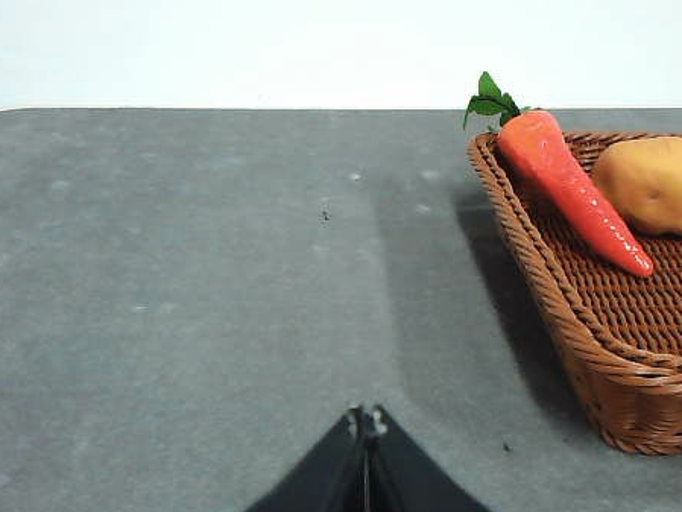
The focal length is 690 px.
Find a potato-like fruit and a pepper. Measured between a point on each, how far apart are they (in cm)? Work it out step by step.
Potato-like fruit: at (664, 183), depth ≈ 43.8 cm
Pepper: at (532, 143), depth ≈ 45.2 cm
Offset across the image ≈ 8.5 cm
Depth offset = 45.2 - 43.8 = 1.4 cm
Straight-line distance = √(offset across the image² + depth offset²) = √(8.5² + 1.4²) = 8.6 cm
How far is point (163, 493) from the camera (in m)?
0.278
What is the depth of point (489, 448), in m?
0.306
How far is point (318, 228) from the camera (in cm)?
48.8
